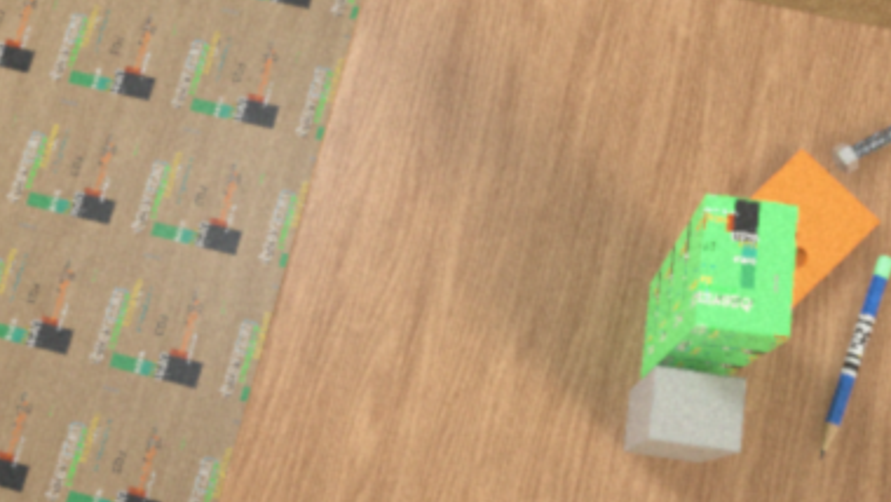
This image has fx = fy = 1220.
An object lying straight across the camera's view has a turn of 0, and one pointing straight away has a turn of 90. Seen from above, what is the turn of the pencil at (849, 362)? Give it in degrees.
68
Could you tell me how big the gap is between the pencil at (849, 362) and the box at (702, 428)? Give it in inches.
2.6
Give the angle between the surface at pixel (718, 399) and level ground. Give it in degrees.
0
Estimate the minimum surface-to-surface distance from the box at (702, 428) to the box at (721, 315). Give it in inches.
0.3
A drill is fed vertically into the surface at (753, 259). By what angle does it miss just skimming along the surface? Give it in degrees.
90
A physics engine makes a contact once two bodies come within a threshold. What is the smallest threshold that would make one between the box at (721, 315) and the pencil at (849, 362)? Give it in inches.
2.7
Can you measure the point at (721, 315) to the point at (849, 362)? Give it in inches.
9.4
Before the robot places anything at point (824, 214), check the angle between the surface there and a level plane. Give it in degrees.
0
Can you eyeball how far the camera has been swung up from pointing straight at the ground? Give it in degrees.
12
